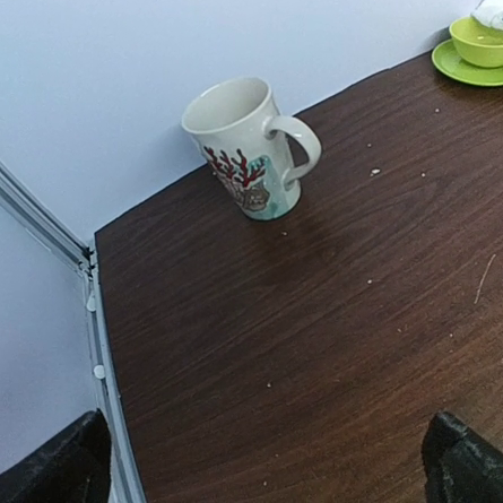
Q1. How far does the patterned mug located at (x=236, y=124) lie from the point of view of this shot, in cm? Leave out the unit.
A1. 31.6

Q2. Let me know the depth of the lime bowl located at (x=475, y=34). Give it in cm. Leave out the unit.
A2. 46.0

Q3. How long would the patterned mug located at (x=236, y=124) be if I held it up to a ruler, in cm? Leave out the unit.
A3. 15.2

